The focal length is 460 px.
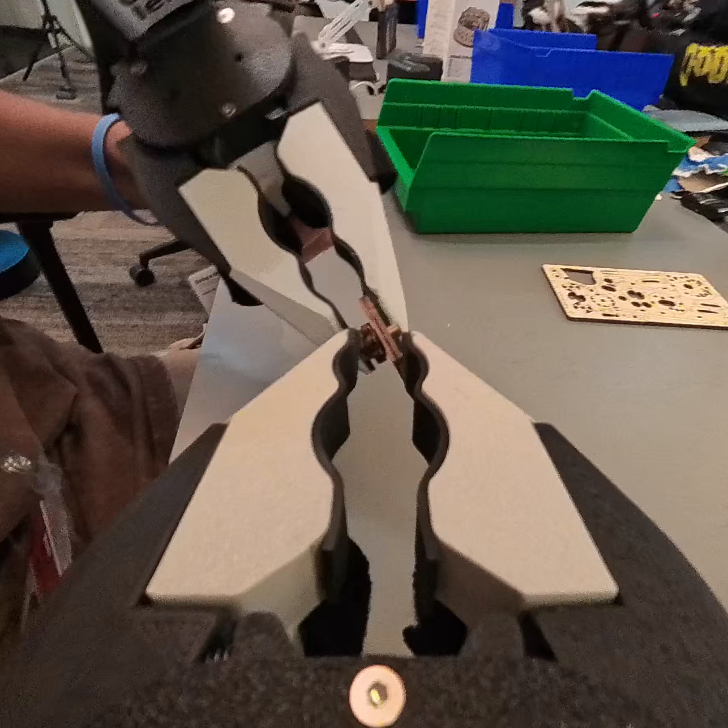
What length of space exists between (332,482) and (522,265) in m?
0.430

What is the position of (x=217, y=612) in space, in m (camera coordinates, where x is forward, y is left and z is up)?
(0.062, 0.020, -0.034)

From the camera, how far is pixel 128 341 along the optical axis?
1345mm

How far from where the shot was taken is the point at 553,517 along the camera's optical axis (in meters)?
0.072

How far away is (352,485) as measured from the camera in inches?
10.17

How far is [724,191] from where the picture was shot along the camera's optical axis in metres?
0.629

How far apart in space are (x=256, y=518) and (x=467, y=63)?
116.1 cm

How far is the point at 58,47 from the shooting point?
11.688ft

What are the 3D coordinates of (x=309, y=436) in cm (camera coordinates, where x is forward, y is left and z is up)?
(9.2, 1.1, -1.5)

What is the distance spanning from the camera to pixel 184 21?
193 millimetres

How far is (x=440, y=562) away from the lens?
0.068m

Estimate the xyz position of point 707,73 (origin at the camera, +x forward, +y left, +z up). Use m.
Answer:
(0.960, -0.727, 0.607)

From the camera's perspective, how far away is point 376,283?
0.172 meters

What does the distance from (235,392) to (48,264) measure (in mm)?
525

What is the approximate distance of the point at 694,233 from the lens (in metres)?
0.538

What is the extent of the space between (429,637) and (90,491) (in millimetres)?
226

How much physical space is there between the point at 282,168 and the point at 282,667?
0.173 m

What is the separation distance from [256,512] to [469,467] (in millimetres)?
38
